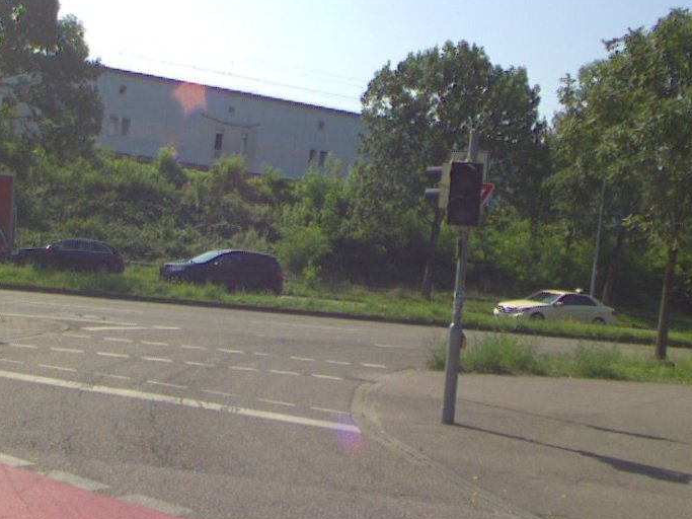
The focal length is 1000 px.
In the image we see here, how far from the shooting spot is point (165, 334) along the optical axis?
19455mm

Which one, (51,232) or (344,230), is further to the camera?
(344,230)

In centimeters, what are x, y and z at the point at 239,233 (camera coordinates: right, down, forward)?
(-564, -131, 5195)

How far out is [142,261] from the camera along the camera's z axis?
44.9 metres

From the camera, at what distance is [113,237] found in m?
45.9

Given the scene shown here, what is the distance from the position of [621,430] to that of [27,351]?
8.11 meters

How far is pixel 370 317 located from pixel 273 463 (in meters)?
22.0

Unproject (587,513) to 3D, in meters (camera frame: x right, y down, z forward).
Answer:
(1.90, 1.95, 8.21)

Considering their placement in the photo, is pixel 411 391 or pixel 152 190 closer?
pixel 411 391

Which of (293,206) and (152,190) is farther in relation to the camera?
(293,206)

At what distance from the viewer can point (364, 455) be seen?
9453mm

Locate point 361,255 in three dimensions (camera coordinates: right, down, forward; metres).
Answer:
(0.69, -0.16, 52.24)

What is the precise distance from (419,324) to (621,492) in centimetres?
2187

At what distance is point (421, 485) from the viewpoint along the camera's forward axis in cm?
847

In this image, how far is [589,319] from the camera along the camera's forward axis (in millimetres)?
38291

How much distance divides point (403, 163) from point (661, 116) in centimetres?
2761

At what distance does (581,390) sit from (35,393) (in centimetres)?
1113

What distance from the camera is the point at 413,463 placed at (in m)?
9.36

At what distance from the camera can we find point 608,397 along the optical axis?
57.5ft

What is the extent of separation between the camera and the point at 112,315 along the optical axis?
21.6 metres

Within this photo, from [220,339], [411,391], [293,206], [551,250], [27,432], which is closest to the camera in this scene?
[27,432]

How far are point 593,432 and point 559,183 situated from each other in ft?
146

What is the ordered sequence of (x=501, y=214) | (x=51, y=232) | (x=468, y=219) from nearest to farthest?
1. (x=468, y=219)
2. (x=51, y=232)
3. (x=501, y=214)
